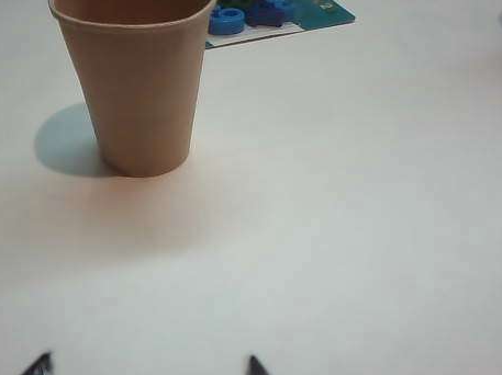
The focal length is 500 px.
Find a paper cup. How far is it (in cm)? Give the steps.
Pixel: (135, 98)
Edge pixels: (81, 87), (203, 44)
Span in the image = √((203 - 81)² + (87 - 44)²) = 129 px
True span ≈ 6.3 cm
Depth = focal length × true span / span in the image = 500 × 6.3 / 129 = 24.4 cm
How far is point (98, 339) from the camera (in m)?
0.20
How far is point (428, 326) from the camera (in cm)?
21.1
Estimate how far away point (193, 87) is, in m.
0.25
